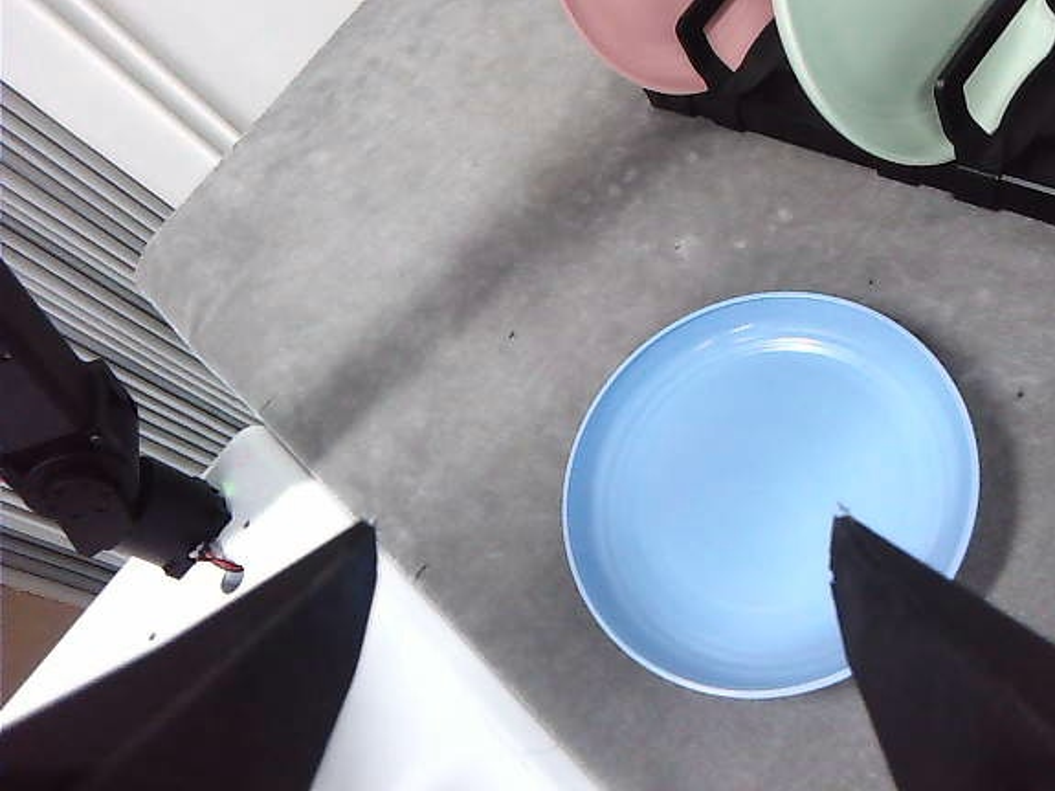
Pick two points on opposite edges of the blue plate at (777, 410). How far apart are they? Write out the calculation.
Actual span ~ 19.7 cm
Edges: (612, 638), (918, 342)
Span in pixels = sqrt((918 - 612)**2 + (638 - 342)**2) = 426 px
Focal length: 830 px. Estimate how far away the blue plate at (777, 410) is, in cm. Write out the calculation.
Depth = focal length * actual span / span in pixels = 830 * 19.7 / 426 = 38.4 cm
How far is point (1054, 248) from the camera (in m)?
0.404
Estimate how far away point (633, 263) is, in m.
0.524
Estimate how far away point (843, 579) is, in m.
0.115
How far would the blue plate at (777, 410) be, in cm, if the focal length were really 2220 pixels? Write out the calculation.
Depth = focal length * actual span / span in pixels = 2220 * 19.7 / 426 = 102.7 cm
